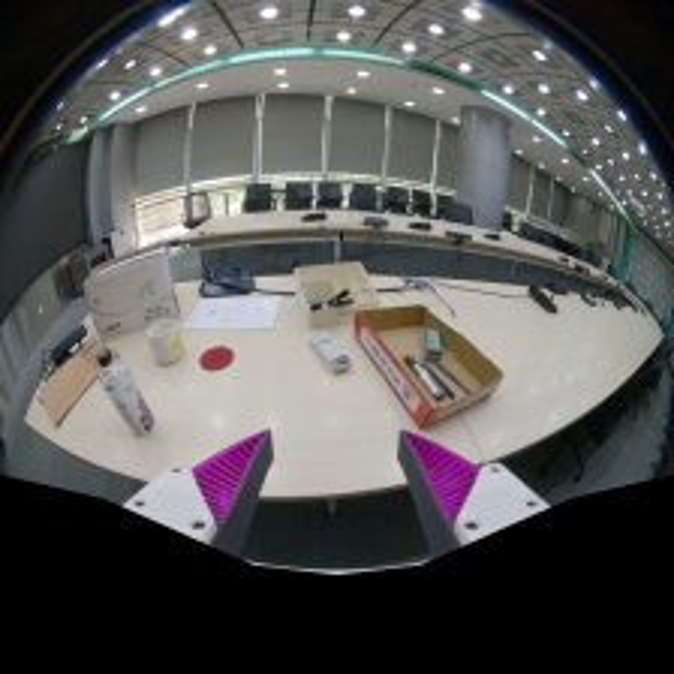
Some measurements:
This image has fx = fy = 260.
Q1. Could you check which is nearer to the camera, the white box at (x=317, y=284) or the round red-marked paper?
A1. the round red-marked paper

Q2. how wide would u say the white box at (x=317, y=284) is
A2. about 8.5 inches

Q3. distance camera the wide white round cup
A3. about 20.9 inches

